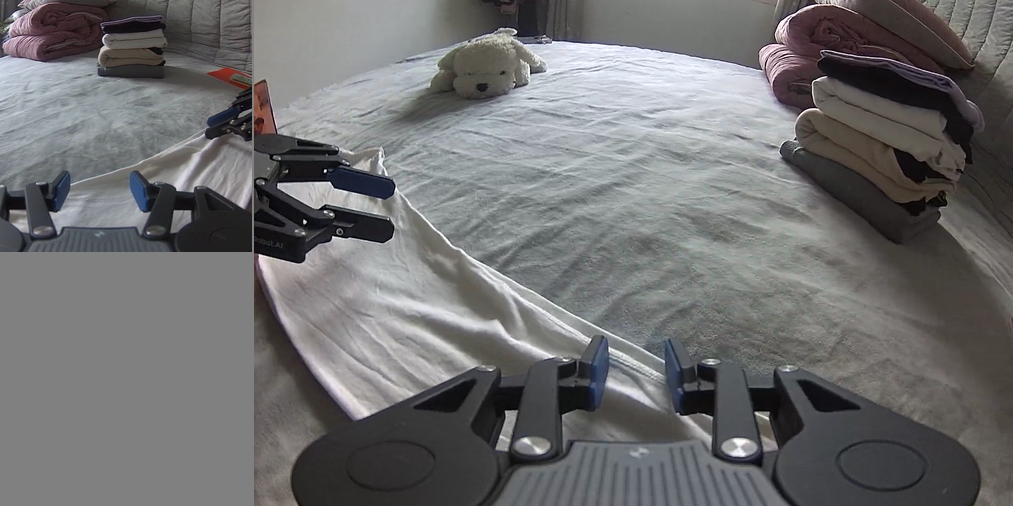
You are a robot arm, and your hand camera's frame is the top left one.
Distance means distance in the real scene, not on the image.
Q1. Find the distance between pixel column 78, row 161 and pixel column 58, row 193.
A1. 4.6 in

Q2. For the log: distance between pixel column 128, row 147 and pixel column 113, row 195?
A2. 3.3 in

Q3. quick q: pixel column 129, row 61 farther from cam than pixel column 78, row 161?
A3. yes

Q4. How much distance lies between pixel column 14, row 140 and pixel column 83, row 209, point to point?
A4. 6.8 in

